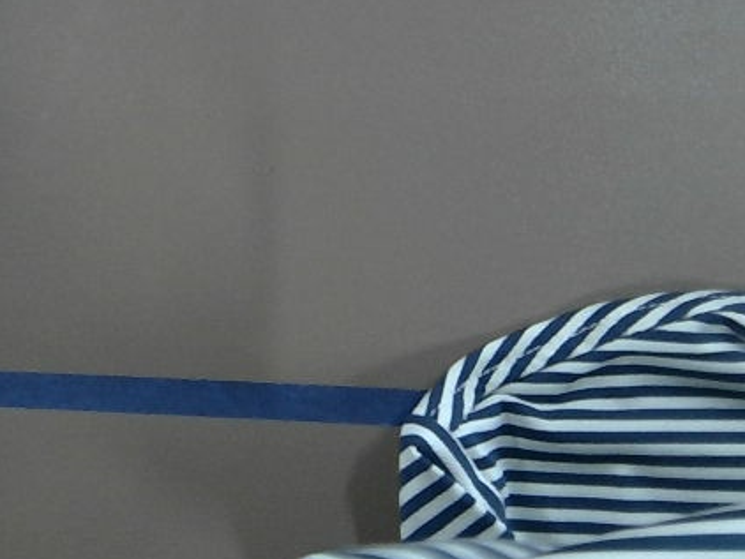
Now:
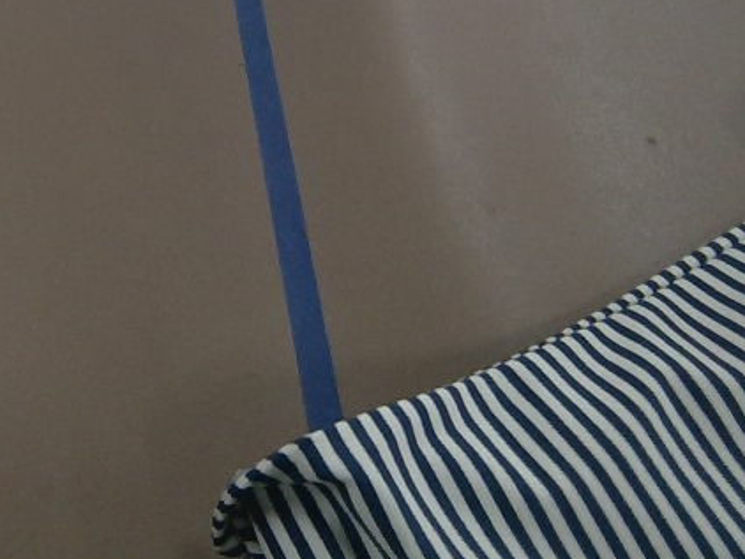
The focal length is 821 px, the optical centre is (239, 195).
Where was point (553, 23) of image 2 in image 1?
out of view
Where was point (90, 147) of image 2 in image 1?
out of view
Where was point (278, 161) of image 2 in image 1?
out of view
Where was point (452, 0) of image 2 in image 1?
out of view
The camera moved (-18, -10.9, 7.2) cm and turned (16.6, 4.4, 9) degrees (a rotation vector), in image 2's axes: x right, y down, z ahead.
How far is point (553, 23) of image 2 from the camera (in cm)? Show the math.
In image 1: out of view, so can't triangulate
Depth by eye ~ 29.3 cm
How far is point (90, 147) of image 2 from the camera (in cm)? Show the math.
In image 1: out of view, so can't triangulate
Depth by eye ~ 27.8 cm
